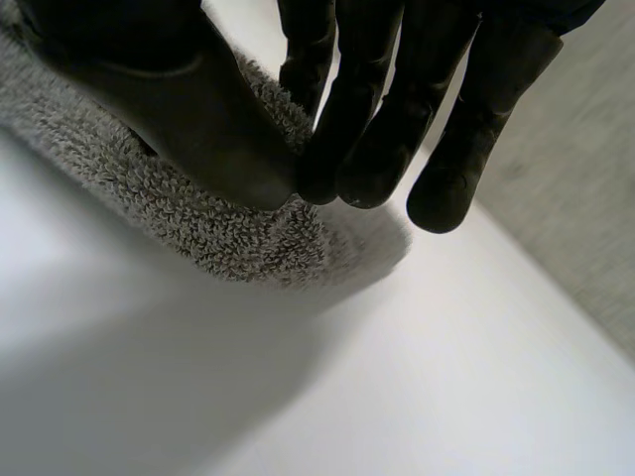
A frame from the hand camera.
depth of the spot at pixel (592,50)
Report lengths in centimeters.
It's roughly 50.0 centimeters from the lens.

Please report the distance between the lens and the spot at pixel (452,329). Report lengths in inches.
12.3 inches.

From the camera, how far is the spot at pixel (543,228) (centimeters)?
Roughly 56.3 centimeters from the viewpoint.

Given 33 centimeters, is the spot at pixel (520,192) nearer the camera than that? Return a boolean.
false

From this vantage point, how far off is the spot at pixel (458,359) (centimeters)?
It's 29.1 centimeters away.

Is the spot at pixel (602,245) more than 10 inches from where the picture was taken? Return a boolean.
true

